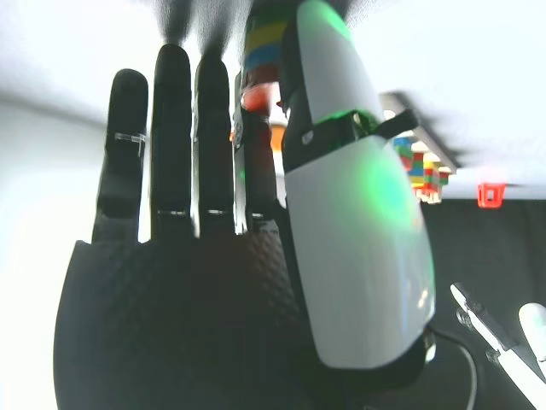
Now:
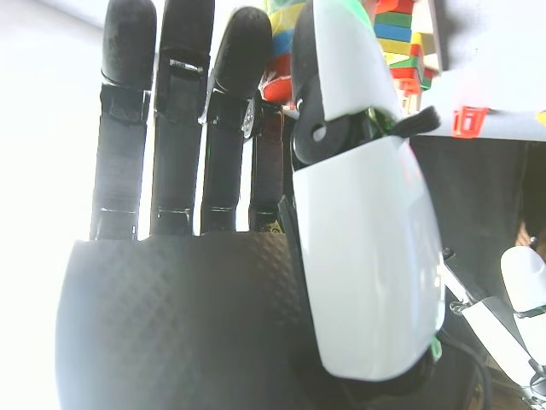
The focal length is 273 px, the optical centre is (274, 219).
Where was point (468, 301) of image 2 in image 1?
[502, 350]
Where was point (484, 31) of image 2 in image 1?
[477, 152]
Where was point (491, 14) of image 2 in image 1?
[478, 147]
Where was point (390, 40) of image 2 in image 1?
[411, 176]
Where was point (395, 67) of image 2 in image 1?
[417, 182]
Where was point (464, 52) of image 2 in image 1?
[468, 160]
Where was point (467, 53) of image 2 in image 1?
[471, 161]
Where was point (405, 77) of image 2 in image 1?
[425, 187]
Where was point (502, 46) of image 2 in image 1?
[495, 157]
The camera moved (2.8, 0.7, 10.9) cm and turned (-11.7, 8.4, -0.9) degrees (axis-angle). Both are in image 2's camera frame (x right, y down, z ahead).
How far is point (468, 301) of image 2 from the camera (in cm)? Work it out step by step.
In image 1: (502, 350)
Lens distortion: too large to triangulate
Depth ~ 27.0 cm
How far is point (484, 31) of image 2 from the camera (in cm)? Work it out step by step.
In image 1: (477, 152)
Lens distortion: too large to triangulate
Depth ~ 18.0 cm
